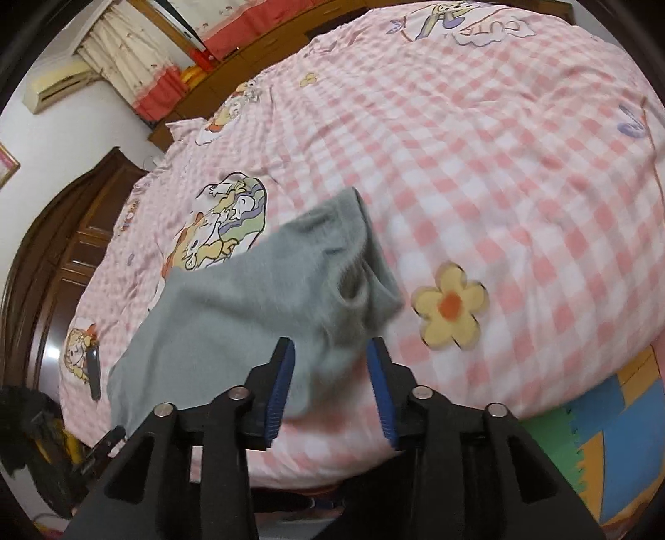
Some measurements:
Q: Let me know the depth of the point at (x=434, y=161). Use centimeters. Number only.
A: 19.6
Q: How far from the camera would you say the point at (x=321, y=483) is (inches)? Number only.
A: 7.1
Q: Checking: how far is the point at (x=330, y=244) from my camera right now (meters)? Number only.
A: 0.197
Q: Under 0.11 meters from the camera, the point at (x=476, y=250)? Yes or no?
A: No.
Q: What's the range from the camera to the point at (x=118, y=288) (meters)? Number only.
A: 0.578
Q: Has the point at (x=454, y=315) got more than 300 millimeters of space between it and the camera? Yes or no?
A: No.
